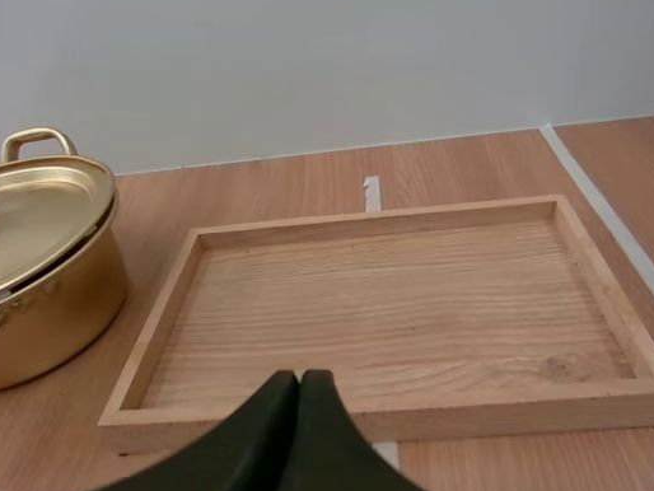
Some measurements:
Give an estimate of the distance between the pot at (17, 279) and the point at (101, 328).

About 7.3 cm

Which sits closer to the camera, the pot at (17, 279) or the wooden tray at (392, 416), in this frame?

The wooden tray

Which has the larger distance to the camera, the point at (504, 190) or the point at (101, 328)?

The point at (504, 190)

